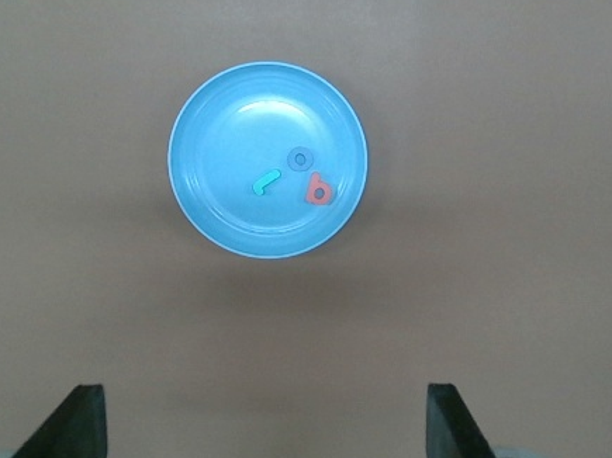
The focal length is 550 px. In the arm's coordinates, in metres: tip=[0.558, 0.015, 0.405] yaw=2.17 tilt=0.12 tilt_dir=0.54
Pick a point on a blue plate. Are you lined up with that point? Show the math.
Blue plate: at (268, 145)
Going straight down, the gripper lands at: (295, 169)
Gap right in the picture ≈ -0.028 m
Gap up in the picture ≈ 0.025 m
Picture right, in the arm's axes = (cos(yaw), sin(yaw)) = (cos(2.17), sin(2.17)) = (-0.564, 0.826)
Picture up, in the arm's axes = (-sin(yaw), cos(yaw)) = (-0.826, -0.564)
Move = gap right * picture right + gap up * picture up = -0.028 * (-0.564, 0.826) + 0.025 * (-0.826, -0.564) = (-0.005, -0.037) m
New position = tip + move = (0.558, 0.015) + (-0.005, -0.037) = (0.553, -0.022) m
Length of the move = sqrt((-0.005)^2 + (-0.037)^2) = 0.037 m
Lined up (within 0.02 m)? 0.037 >= 0.02, so no
